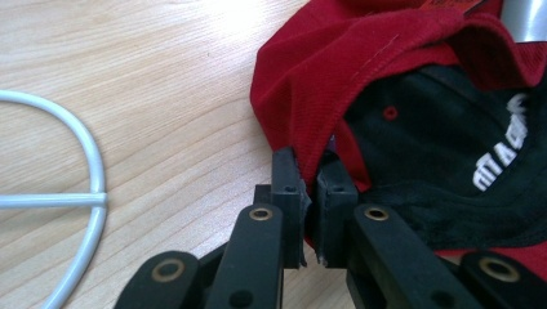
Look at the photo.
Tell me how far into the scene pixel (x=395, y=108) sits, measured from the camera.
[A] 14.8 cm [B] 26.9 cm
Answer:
A
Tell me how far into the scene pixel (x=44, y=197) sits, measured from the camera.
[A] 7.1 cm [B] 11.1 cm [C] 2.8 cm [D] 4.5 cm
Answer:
B
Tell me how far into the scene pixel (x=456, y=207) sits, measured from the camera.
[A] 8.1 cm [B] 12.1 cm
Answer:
B
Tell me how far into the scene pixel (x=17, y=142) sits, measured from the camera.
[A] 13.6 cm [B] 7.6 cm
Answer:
A
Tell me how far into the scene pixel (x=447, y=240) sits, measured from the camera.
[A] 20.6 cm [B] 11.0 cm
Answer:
B
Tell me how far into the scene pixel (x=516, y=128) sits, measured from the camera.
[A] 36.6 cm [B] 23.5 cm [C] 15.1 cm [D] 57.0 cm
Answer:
C
